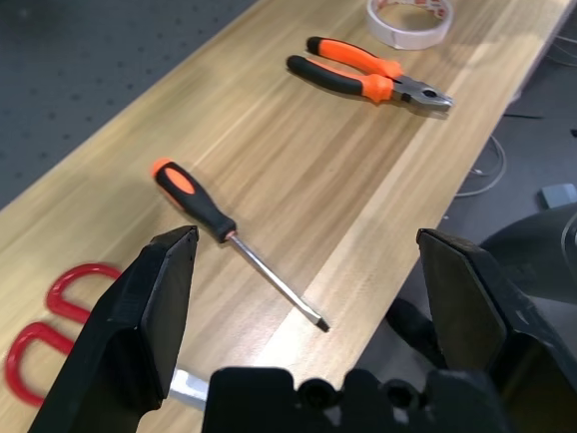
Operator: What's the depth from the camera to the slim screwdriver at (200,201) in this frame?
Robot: It's about 0.295 meters away.
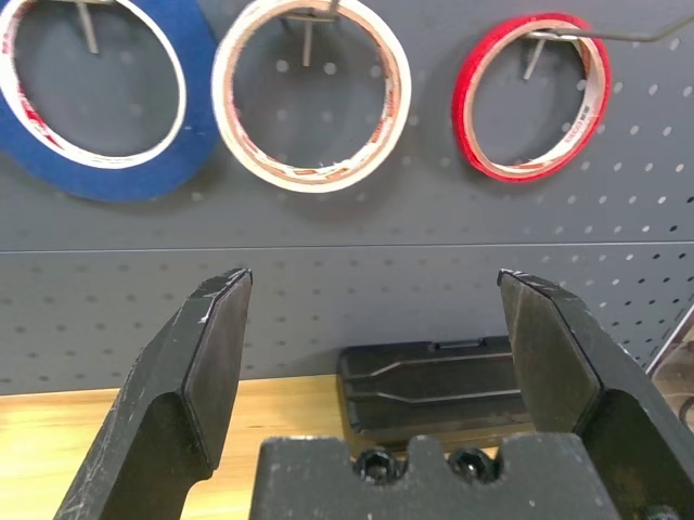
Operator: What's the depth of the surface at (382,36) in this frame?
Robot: It's about 0.190 meters away.
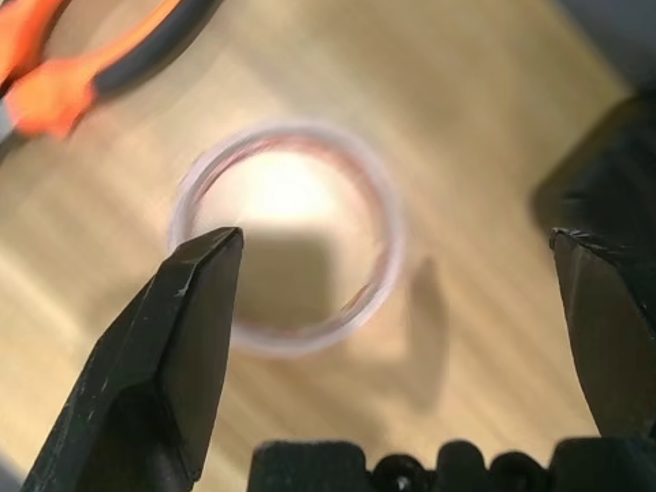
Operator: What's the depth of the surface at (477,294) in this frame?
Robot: It's about 0.224 meters away.
